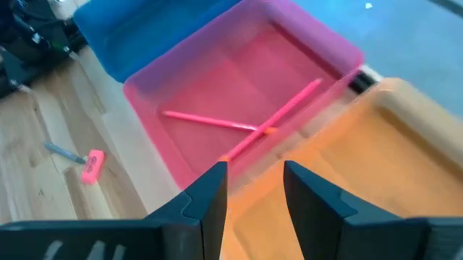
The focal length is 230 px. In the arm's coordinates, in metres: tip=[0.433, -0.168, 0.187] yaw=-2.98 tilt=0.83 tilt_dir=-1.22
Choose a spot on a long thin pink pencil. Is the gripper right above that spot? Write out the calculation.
Long thin pink pencil: at (304, 93)
Spot straight below the gripper: (277, 214)
Gap right in the picture ≈ 0.049 m
Gap up in the picture ≈ 0.159 m
Picture right, in the arm's axes = (cos(yaw), sin(yaw)) = (cos(-2.98), sin(-2.98)) = (-0.987, -0.161)
Picture up, in the arm's axes = (-sin(yaw), cos(yaw)) = (0.161, -0.987)
Move = gap right * picture right + gap up * picture up = 0.049 * (-0.987, -0.161) + 0.159 * (0.161, -0.987) = (-0.023, -0.165) m
New position = tip + move = (0.433, -0.168) + (-0.023, -0.165) = (0.410, -0.333) m
Length of the move = sqrt((-0.023)^2 + (-0.165)^2) = 0.167 m
Lined up (within 0.02 m)? 0.167 >= 0.02, so no
